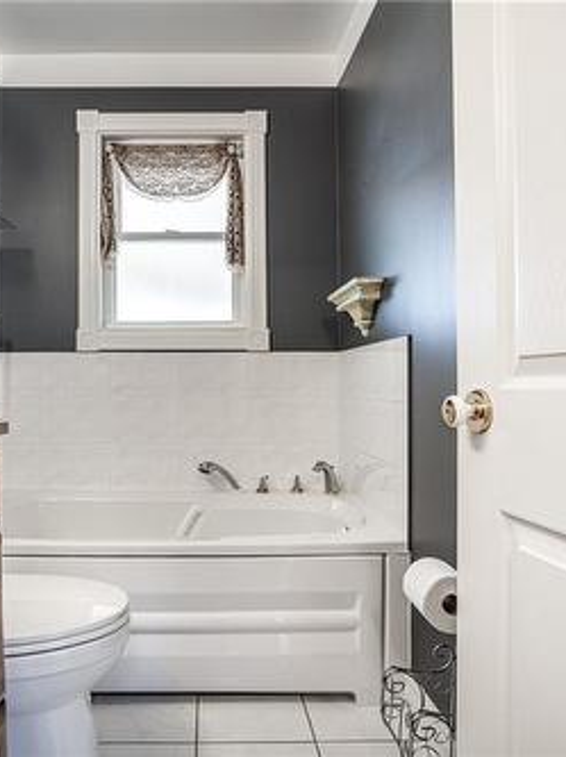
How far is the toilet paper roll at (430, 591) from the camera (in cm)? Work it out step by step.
Endpoints: (438, 558), (438, 632)
True size ≈ 17.6 cm
Size in pixels = 632 - 558 = 74 px
Focal length ≈ 600 px
Distance = focal length * true size / size in pixels = 600 * 17.6 / 74 = 142.7 cm
